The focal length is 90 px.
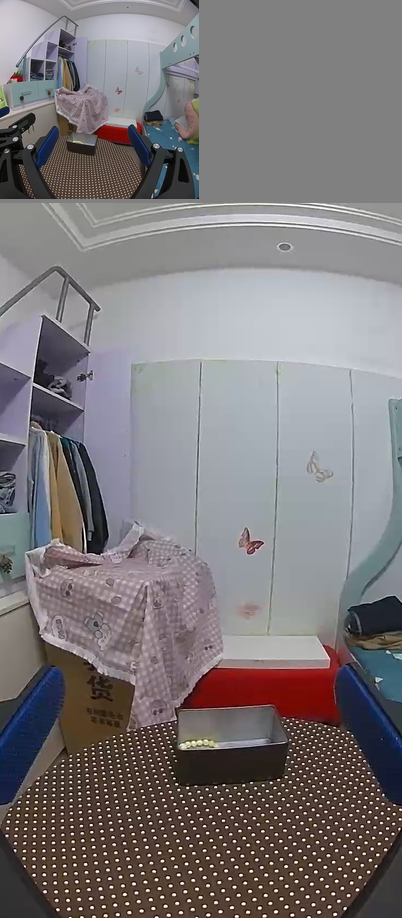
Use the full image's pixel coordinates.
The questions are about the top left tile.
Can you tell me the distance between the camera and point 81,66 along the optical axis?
1706 millimetres

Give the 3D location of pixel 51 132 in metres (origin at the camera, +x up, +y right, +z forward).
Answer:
(-0.037, -0.053, 0.092)

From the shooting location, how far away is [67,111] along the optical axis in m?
1.14

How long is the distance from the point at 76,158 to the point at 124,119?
141.7 cm

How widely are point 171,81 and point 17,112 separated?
2.27 metres

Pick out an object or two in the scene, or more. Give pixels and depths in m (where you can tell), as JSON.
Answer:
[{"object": "blue sheet", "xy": [178, 145]}, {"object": "dark grey metal box", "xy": [82, 143], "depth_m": 0.398}, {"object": "brown dotted cloth", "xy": [86, 171], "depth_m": 0.301}]

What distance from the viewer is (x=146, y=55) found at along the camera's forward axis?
140.4cm

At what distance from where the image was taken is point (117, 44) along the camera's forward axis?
151.7cm

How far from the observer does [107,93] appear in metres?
1.74

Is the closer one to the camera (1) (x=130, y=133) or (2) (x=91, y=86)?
(1) (x=130, y=133)

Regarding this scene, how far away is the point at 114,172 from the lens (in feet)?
1.00

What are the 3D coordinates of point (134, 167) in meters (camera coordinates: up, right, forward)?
(-0.298, 0.165, 0.321)

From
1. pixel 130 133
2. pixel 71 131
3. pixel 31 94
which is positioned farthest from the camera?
pixel 71 131

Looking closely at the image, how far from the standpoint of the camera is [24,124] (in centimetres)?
9.6

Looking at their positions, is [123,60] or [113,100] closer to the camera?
[123,60]

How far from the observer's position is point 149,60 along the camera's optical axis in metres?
1.40

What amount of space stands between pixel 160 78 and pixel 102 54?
1.13 meters

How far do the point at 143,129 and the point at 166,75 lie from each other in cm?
101.7
